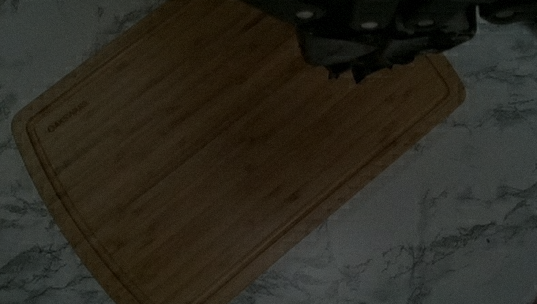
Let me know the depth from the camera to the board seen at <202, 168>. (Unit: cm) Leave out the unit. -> 43
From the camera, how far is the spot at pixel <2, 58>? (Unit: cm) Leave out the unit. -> 48
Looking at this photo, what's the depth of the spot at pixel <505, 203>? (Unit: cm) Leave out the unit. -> 42
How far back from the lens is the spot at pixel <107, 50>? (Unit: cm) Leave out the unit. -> 47
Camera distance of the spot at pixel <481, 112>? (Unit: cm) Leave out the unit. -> 44
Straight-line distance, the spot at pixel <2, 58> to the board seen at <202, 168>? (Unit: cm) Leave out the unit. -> 27
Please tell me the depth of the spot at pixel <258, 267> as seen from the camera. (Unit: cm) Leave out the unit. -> 41
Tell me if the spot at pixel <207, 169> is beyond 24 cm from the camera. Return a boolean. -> True
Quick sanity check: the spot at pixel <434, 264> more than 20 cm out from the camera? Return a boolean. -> True
